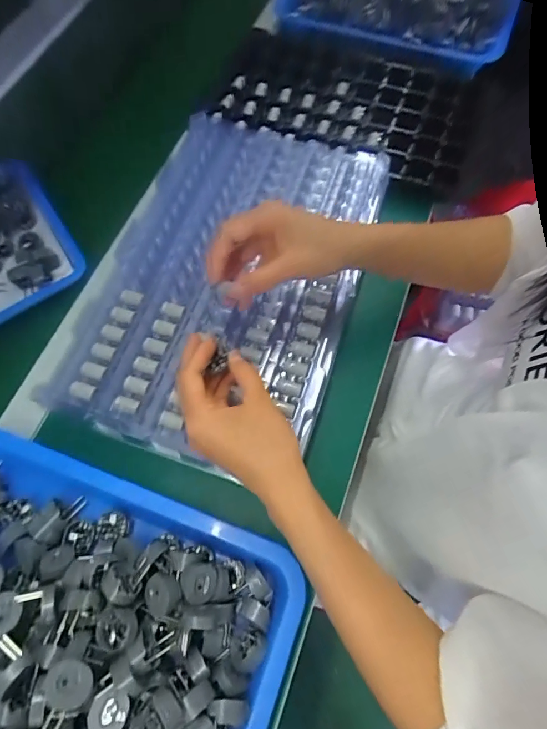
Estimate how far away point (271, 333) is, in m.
0.415
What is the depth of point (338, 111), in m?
0.529
